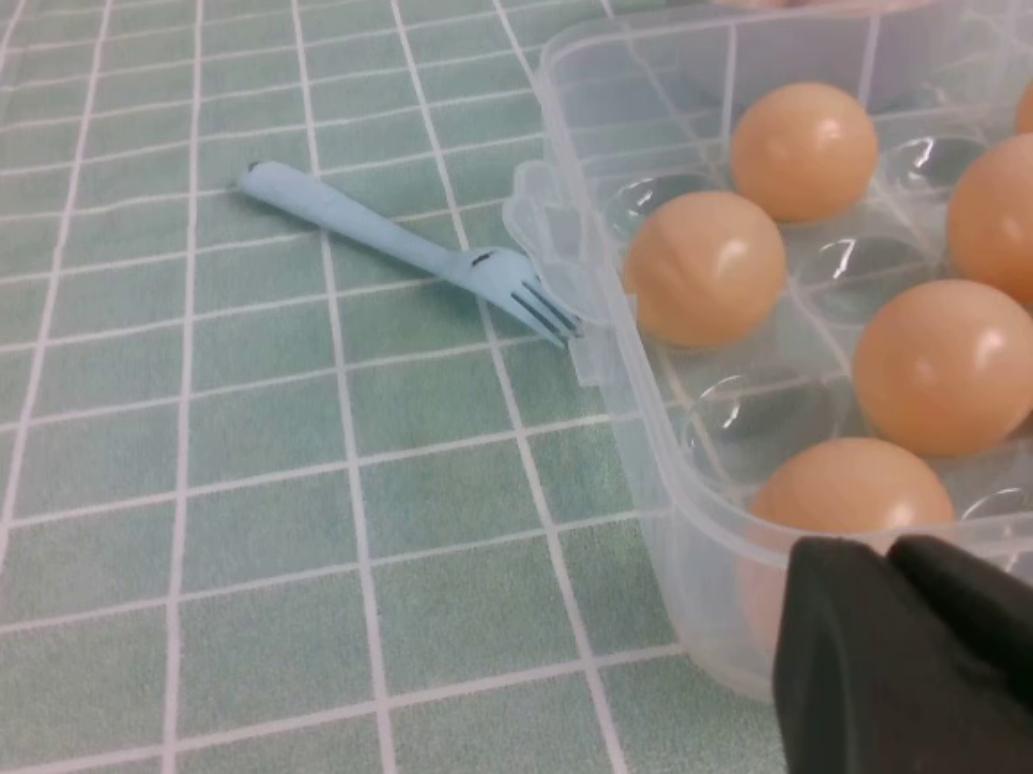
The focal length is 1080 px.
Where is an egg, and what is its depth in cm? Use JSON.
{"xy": [805, 143], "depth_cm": 32.9}
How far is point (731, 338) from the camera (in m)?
0.301
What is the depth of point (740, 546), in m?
0.193
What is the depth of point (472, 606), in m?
0.262
